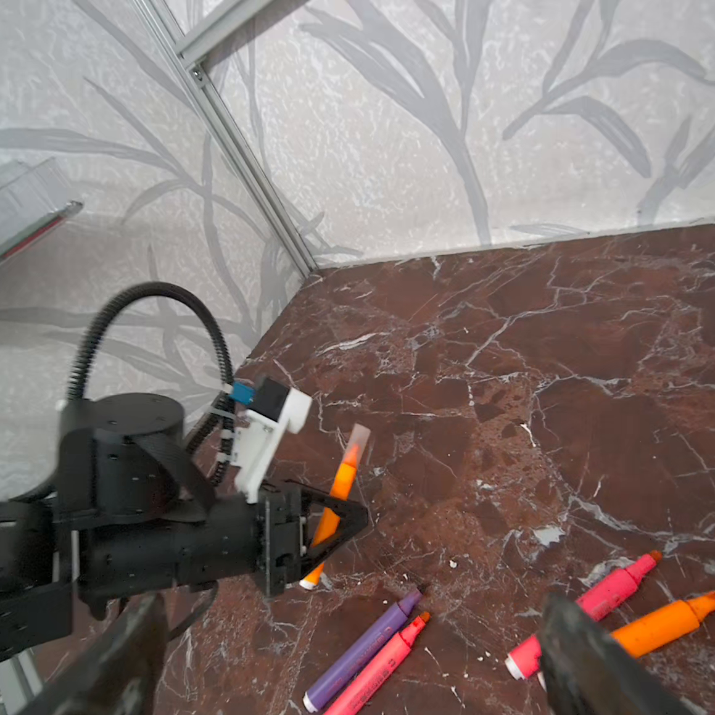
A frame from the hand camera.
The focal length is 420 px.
What is the fingertip distance to the purple marker pen at pixel (390, 623) in cm?
26.9 centimetres
how much further does the gripper need to advance to be level with the orange pen at pixel (345, 479)
(in cm)
22.9 centimetres
